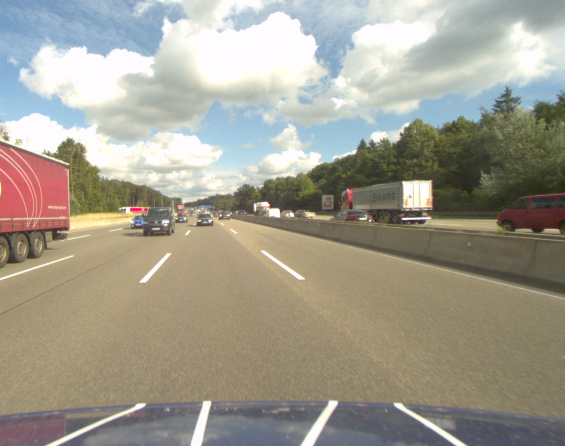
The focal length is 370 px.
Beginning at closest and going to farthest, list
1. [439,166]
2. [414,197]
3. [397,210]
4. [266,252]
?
[266,252] < [414,197] < [397,210] < [439,166]

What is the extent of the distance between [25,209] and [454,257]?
1313 centimetres

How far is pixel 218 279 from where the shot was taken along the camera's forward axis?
360 inches

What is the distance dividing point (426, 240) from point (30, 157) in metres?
13.4

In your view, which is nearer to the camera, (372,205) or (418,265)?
(418,265)

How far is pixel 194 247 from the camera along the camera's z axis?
1672 cm

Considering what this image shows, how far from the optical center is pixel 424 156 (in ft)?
241

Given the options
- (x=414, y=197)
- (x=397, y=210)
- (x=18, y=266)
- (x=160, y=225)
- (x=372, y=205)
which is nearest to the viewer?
(x=18, y=266)

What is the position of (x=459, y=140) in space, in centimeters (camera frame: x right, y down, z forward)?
(2833, -1407, 7025)

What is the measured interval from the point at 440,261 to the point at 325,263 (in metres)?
2.97

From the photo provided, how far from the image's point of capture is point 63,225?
14.4 m

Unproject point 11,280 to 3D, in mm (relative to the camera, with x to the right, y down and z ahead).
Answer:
(-7081, 1524, 8490)

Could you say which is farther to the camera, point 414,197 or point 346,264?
point 414,197

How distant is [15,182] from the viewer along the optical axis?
10562 mm

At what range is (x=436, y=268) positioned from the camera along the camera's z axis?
428 inches

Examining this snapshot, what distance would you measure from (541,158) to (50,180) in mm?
48175

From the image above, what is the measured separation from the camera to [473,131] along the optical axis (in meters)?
87.2

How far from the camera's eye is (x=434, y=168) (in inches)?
2596

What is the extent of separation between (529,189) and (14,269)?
49377 mm

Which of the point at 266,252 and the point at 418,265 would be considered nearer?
the point at 418,265

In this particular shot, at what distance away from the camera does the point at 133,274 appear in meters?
9.67

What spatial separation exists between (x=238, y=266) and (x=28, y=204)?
25.2 feet

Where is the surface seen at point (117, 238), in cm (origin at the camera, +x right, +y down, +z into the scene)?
(-1092, 105, 2269)
